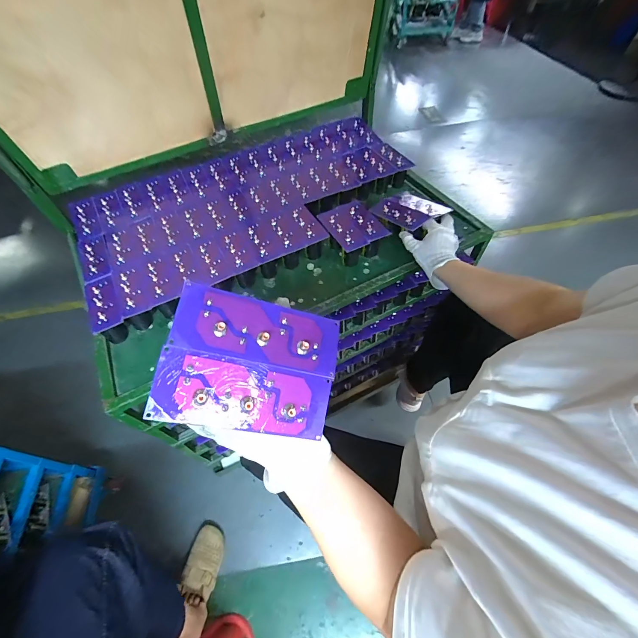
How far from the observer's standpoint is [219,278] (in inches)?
23.34

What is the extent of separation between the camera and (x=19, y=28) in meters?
0.473

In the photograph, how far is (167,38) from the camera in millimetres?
558

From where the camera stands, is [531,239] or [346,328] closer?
[346,328]

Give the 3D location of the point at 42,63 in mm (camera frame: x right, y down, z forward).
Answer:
(-472, -437, 515)

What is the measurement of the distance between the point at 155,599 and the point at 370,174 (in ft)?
3.778

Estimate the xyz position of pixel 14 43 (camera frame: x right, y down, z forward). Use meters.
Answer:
(-0.489, -0.441, 0.483)

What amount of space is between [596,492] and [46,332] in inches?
75.45

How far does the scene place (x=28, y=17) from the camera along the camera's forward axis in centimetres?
47.0

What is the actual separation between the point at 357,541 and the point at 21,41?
2.814 ft

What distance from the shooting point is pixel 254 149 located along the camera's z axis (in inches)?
32.52

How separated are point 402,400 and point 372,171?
709 millimetres

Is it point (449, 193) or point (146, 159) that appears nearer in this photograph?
point (146, 159)

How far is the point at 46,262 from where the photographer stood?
2142 millimetres

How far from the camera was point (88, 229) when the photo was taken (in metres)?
0.684

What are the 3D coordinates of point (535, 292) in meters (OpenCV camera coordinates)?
(0.311, -0.038, 0.450)

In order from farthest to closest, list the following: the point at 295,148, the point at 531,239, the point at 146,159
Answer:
the point at 531,239 > the point at 295,148 > the point at 146,159

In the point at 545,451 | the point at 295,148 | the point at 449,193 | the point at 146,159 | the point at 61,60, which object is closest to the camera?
the point at 545,451

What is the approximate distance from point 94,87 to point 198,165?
0.802 ft

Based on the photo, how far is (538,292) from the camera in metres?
0.446

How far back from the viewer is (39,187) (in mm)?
651

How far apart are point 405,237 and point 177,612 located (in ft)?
3.373

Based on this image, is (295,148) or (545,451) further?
(295,148)
